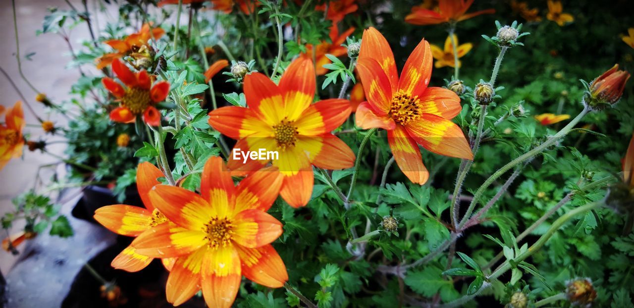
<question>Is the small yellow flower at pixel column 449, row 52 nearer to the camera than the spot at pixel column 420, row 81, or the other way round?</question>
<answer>spot at pixel column 420, row 81</answer>
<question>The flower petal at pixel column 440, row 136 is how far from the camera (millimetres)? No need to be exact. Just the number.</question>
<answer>130</answer>
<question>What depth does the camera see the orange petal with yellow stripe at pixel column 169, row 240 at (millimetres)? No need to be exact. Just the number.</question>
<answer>119</answer>
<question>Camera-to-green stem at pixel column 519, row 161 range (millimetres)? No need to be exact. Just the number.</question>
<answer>135</answer>
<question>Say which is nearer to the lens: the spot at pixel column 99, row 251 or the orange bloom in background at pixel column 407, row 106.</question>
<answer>orange bloom in background at pixel column 407, row 106</answer>
